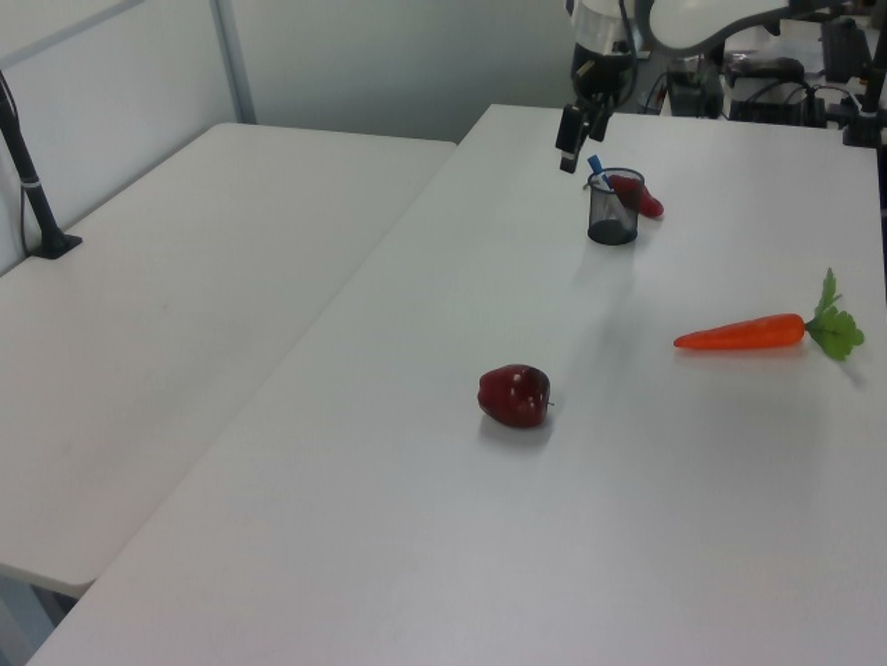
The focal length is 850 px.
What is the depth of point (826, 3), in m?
0.83
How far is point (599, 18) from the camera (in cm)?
98.1
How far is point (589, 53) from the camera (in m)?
1.04
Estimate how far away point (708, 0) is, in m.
0.84
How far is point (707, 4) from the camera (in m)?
0.85
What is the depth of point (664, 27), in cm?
87.1
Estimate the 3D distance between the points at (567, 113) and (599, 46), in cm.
8.8
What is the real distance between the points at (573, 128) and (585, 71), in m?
0.07
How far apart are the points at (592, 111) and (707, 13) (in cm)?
24.4
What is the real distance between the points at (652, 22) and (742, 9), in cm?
8.8
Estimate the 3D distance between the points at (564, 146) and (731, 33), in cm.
26.3
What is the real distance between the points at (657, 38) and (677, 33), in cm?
2.2
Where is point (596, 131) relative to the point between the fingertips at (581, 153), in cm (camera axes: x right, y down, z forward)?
2.4, -3.5, 1.7
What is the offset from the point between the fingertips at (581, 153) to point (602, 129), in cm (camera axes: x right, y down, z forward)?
3.1, -3.5, 1.1
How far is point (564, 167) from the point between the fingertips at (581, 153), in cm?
5.7
